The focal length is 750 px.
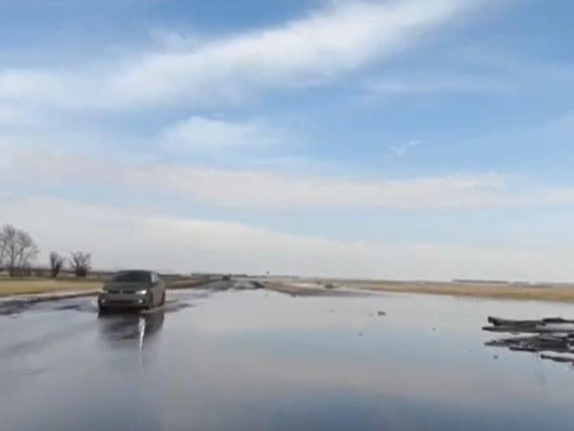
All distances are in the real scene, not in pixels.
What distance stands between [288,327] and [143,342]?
323 inches

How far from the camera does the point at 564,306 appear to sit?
56.6m

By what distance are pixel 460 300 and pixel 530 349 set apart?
1624 inches

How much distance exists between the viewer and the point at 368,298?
59.1m

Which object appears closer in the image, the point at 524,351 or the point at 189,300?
the point at 524,351

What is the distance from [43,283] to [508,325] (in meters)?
56.0

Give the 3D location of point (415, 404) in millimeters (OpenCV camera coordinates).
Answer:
(1969, 2908, 11557)

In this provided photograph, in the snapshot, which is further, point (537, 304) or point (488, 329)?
point (537, 304)

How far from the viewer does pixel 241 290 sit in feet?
228

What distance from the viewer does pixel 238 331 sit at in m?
23.2

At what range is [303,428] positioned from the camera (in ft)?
30.5

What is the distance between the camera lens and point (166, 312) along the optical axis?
3106 centimetres

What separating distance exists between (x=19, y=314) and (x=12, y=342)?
11.1 metres

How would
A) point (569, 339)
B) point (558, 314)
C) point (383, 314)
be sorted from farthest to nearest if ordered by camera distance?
point (558, 314), point (383, 314), point (569, 339)

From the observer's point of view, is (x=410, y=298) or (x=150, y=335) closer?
(x=150, y=335)

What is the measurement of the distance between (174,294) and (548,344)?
110ft

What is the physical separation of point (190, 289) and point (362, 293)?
17.1 m

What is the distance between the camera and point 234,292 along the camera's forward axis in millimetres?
64453

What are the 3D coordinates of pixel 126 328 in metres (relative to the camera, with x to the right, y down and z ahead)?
(-4.94, 3.48, 22.76)

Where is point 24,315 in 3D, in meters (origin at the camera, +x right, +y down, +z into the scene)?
(-9.75, 3.74, 27.37)

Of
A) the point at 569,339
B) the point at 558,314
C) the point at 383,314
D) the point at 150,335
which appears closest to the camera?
the point at 150,335

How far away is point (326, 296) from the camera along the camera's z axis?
6086cm

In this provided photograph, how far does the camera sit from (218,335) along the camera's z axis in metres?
21.6
